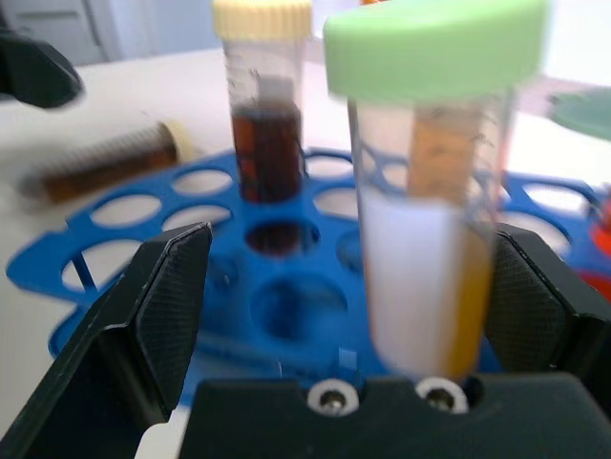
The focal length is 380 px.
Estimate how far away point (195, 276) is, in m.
0.088
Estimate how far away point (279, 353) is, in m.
0.103
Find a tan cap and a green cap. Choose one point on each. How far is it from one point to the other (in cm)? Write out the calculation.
Tan cap: at (241, 19), depth ≈ 11.1 cm
Green cap: at (395, 50), depth ≈ 5.7 cm
Gap across the image ≈ 4.7 cm
Depth gap = 11.1 − 5.7 = 5.4 cm
Straight-line distance = √(gap across the image² + depth gap²) = √(4.7² + 5.4²) = 7.2 cm
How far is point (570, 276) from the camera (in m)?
0.068
